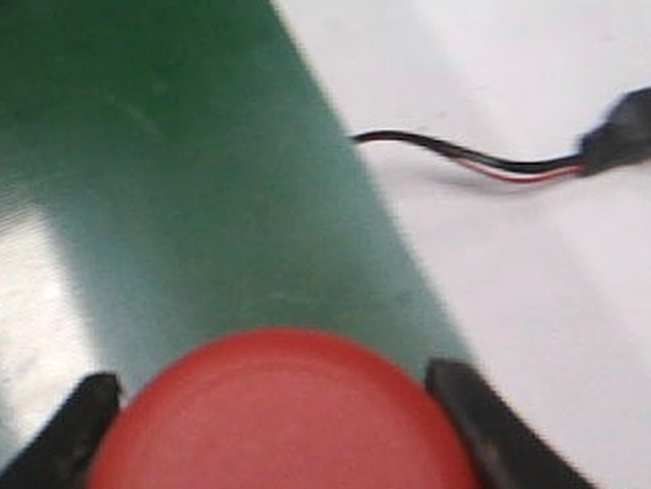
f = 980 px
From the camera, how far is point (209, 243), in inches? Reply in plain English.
From where the picture was taken, point (209, 243) is about 8.4 in away.
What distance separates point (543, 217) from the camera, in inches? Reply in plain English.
The range from the camera to point (543, 217) is 12.0 in.
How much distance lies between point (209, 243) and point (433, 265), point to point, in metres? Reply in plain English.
The distance separating point (209, 243) and point (433, 265) is roughly 0.097 m.
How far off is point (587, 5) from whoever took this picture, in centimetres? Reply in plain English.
From the lens, point (587, 5) is about 34.5 cm away.
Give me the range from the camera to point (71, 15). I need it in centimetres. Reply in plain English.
From the lens, point (71, 15) is about 23.5 cm away.
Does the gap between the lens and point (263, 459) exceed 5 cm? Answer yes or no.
Yes.
